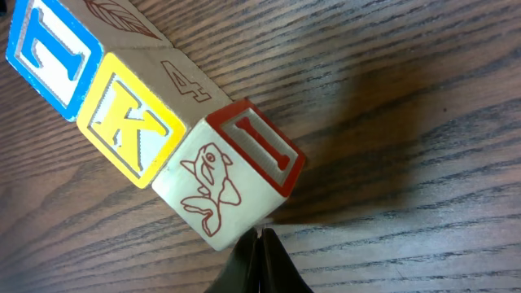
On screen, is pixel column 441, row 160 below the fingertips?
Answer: no
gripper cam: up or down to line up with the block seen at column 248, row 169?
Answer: up
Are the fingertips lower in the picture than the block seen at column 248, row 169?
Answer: yes
